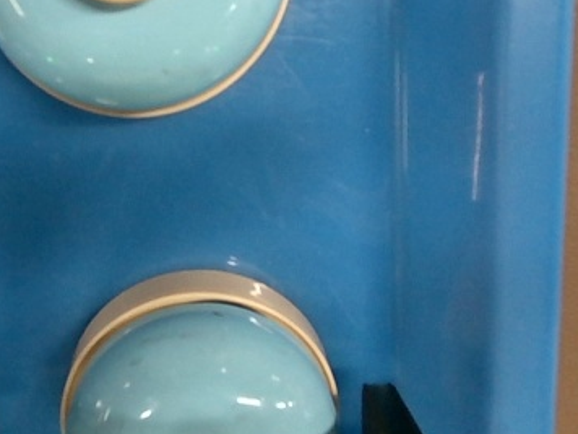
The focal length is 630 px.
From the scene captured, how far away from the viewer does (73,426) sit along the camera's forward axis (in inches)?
4.97

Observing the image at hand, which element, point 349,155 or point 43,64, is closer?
point 43,64

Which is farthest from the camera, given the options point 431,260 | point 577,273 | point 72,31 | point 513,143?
point 577,273

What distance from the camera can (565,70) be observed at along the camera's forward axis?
0.389ft

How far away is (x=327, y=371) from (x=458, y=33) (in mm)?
80

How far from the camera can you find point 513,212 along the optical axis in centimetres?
12.5

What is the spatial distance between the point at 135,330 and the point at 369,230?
0.194 ft

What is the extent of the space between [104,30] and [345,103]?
6.4 cm

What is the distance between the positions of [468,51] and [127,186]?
78mm

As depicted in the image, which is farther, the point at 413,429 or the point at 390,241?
the point at 390,241

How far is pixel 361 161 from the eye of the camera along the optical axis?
148 mm

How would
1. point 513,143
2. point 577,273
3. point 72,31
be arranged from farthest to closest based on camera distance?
point 577,273 → point 513,143 → point 72,31

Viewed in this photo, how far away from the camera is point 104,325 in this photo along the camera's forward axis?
0.456ft

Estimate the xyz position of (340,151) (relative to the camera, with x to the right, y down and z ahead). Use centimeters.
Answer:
(1.1, -1.5, 14.6)

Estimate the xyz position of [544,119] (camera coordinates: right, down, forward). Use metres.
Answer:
(0.047, -0.018, 0.120)

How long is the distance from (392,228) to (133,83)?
0.243 feet

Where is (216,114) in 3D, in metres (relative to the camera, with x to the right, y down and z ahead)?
(-0.016, -0.023, 0.140)

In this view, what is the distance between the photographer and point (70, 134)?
0.447ft

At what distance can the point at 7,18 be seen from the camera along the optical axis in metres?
0.097

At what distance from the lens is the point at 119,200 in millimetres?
142

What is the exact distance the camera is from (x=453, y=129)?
5.10 inches

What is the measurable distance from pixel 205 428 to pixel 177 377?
1.1 cm
